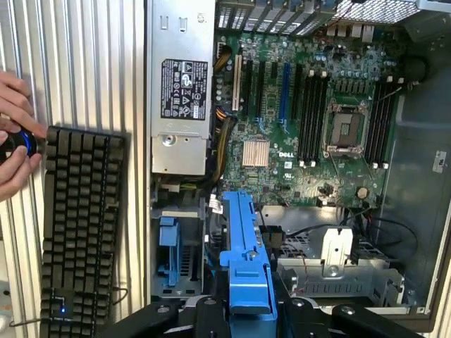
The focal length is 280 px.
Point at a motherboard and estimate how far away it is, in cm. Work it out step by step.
Location: (310, 113)
Opposite edges: (231, 114), (393, 118)
Apparent size = sqrt((393 - 231)^2 + (118 - 114)^2) = 162 px
Real size: about 29.3 cm
Distance from the camera = focal length * real size / apparent size = 280 * 29.3 / 162 = 50.6 cm
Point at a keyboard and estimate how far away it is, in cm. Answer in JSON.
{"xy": [82, 226], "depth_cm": 48.1}
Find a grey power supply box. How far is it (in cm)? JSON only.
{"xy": [180, 84], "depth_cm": 31.0}
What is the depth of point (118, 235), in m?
0.51
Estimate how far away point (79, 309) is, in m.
0.51
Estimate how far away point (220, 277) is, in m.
0.12
